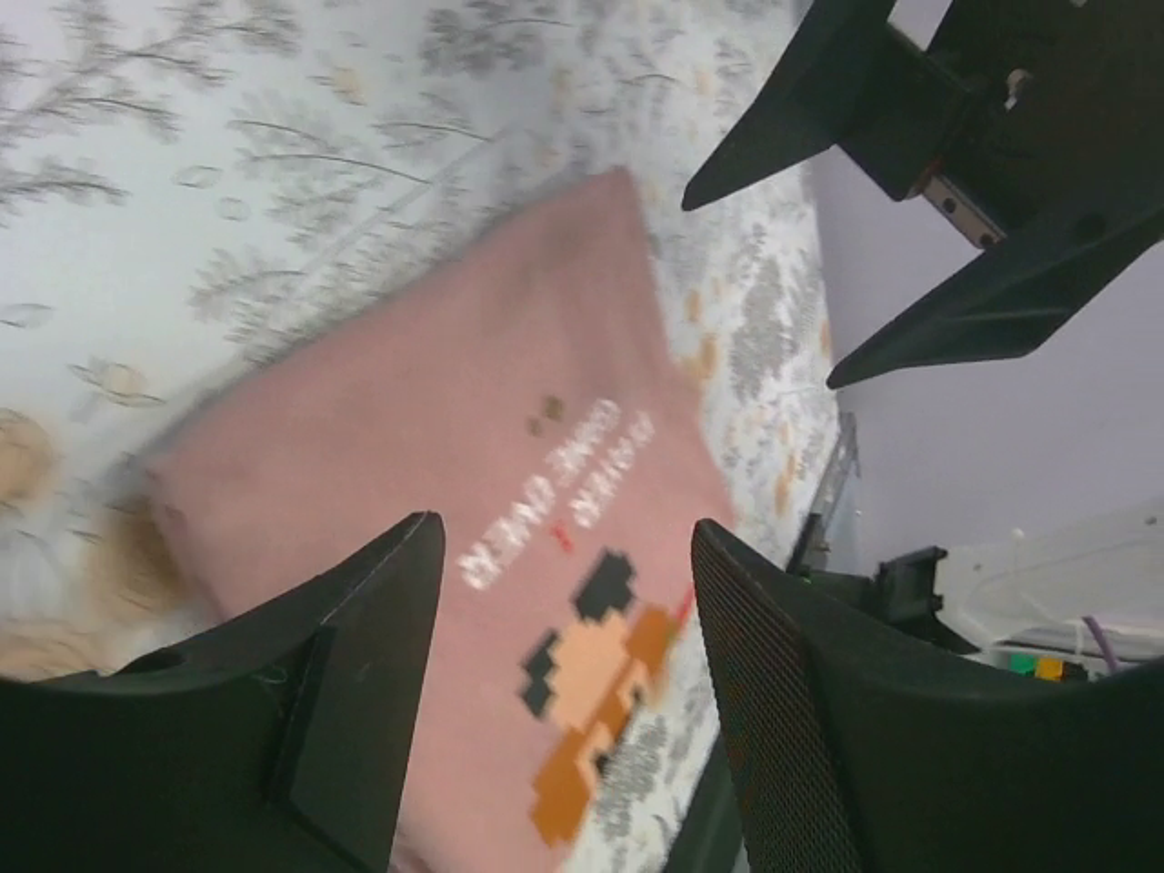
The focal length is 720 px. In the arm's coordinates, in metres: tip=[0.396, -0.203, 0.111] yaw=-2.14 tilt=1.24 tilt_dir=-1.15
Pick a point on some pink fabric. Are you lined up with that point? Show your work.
Pink fabric: pixel (511, 399)
Going straight down, the gripper lands at: (306, 513)
Offset right in the picture ≈ 0.086 m
Offset up in the picture ≈ 0.037 m
Picture right, in the arm's axes = (cos(yaw), sin(yaw)) = (cos(-2.14), sin(-2.14)) = (-0.539, -0.842)
Picture up, in the arm's axes = (-sin(yaw), cos(yaw)) = (0.842, -0.539)
Move = offset right * picture right + offset up * picture up = 0.086 * (-0.539, -0.842) + 0.037 * (0.842, -0.539) = (-0.015, -0.092) m
New position = tip + move = (0.396, -0.203) + (-0.015, -0.092) = (0.381, -0.295) m
Distance to move = sqrt((-0.015)^2 + (-0.092)^2) = 0.093 m
Lined up (within 0.02 m)? 0.093 >= 0.02, so no
